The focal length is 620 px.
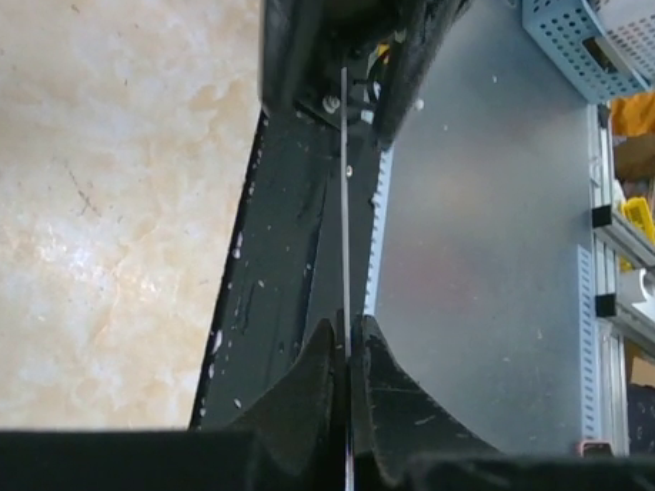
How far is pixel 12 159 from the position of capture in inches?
12.39

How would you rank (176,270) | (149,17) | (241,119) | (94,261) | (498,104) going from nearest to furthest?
1. (94,261)
2. (176,270)
3. (149,17)
4. (241,119)
5. (498,104)

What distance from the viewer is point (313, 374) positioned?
102 millimetres

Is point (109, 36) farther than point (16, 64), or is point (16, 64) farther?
point (109, 36)

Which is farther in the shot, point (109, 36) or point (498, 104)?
point (498, 104)

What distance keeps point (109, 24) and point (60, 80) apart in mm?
52

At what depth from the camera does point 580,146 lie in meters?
0.836

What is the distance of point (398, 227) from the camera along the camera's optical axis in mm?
516

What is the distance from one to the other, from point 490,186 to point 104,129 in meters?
0.412

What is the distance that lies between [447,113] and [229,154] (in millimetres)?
280

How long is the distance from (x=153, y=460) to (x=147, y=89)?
37.6 centimetres

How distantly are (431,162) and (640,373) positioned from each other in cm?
47.3

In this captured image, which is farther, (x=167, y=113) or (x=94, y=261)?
(x=167, y=113)

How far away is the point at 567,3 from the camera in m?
0.734

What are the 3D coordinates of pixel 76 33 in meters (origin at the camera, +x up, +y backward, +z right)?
(0.120, -0.354, -0.142)

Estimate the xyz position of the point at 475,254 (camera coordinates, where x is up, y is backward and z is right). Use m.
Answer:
(-0.009, -0.593, 0.144)

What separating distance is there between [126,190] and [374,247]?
20.3 centimetres

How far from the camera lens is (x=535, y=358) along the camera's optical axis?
24.86 inches

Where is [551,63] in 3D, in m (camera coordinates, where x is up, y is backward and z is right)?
(0.247, -0.825, 0.304)

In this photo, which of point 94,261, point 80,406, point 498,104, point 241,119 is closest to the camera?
point 80,406

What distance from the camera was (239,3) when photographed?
1.473ft

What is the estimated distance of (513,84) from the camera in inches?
28.80

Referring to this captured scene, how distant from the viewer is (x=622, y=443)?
2.389ft
